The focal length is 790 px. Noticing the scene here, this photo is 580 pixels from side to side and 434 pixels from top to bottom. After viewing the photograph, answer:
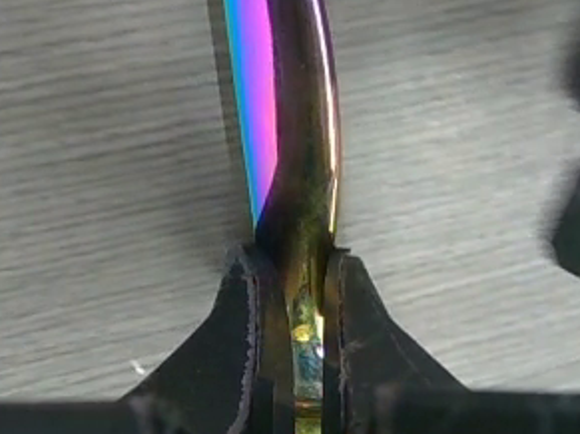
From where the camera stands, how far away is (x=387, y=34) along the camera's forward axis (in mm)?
138

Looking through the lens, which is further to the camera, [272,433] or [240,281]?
[240,281]

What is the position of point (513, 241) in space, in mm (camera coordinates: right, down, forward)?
(48, 5, 165)

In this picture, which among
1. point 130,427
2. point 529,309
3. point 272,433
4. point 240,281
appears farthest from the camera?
point 529,309

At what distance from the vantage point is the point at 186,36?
13.1 centimetres

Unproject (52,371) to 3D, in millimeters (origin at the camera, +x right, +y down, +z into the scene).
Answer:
(-46, 30, 155)

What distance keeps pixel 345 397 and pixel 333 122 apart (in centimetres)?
6.6

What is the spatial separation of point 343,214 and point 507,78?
41 mm

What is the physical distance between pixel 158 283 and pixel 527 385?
0.092m

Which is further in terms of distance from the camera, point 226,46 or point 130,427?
point 226,46

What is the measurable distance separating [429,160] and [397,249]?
0.066 ft

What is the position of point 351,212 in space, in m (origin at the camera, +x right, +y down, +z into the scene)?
(0.012, -0.001, 0.153)

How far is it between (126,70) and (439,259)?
0.245 feet

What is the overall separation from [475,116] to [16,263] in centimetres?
8.9

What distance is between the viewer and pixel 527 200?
16.1 centimetres

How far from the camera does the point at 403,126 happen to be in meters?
0.147

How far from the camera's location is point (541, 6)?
5.57 inches

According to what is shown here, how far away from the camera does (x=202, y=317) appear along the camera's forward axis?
0.515 feet

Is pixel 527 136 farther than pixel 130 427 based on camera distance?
Yes

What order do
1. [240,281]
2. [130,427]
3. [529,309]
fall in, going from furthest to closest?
[529,309]
[240,281]
[130,427]

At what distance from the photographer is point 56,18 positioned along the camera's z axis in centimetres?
12.5

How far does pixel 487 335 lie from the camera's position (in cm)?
17.6

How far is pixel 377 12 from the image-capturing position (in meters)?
0.136
